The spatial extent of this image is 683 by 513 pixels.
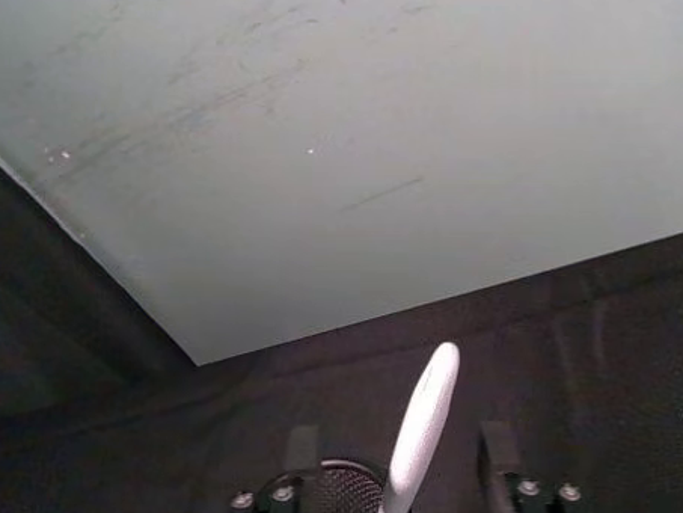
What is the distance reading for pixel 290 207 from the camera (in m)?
0.80

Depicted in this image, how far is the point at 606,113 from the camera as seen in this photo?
2.092ft

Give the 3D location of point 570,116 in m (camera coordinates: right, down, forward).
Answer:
(0.256, -0.156, 0.648)

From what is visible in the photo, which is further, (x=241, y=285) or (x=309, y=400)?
(x=241, y=285)

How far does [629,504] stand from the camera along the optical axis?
0.27 m

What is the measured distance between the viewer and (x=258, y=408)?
1.502ft

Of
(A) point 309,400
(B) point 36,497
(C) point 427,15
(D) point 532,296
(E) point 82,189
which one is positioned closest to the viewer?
(D) point 532,296

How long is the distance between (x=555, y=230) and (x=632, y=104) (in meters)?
0.18

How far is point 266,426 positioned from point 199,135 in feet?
1.46

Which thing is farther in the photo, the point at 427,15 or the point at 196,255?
the point at 196,255

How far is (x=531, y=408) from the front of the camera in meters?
0.33

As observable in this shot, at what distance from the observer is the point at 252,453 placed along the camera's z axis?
42.6 centimetres

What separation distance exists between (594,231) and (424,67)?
0.30 metres

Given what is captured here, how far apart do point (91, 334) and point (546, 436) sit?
79.9 centimetres

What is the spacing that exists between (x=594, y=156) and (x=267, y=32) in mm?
400

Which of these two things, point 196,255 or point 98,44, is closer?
point 98,44

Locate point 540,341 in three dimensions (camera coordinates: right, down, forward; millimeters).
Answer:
(120, 51, 357)

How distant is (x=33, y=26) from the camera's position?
709 millimetres

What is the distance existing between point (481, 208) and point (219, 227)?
1.202 feet

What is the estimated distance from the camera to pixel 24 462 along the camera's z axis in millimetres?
598

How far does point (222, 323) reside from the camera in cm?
98.2

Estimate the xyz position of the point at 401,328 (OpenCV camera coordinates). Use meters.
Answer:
(0.044, 0.051, 0.431)

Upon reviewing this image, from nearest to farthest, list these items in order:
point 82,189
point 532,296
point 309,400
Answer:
point 532,296, point 309,400, point 82,189
